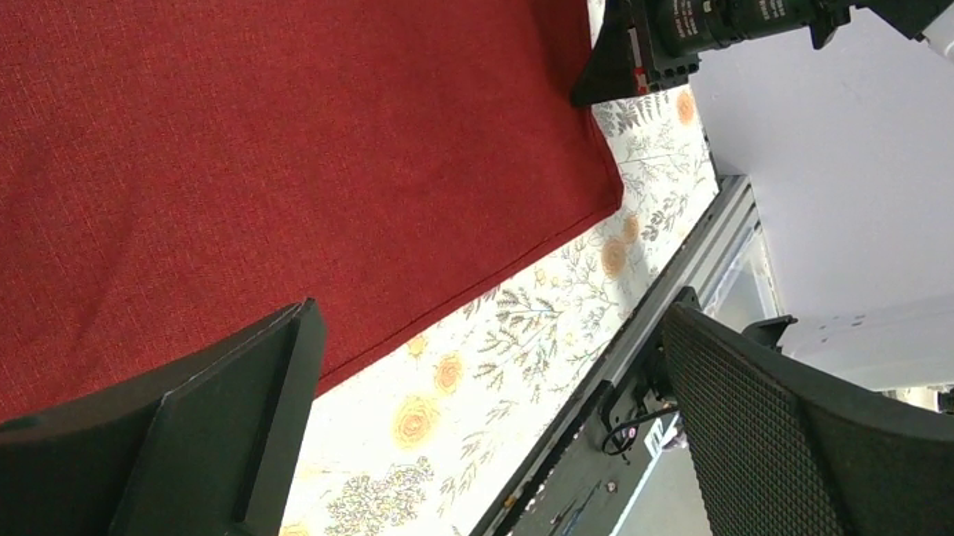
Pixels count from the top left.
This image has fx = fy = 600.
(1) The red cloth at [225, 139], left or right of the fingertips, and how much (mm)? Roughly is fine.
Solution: Close to 143mm left.
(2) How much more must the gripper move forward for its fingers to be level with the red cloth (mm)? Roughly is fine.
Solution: It's 159mm.
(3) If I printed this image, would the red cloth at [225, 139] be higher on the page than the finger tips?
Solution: Yes.
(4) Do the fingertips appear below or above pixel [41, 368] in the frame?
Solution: The fingertips appear above pixel [41, 368] in the frame.
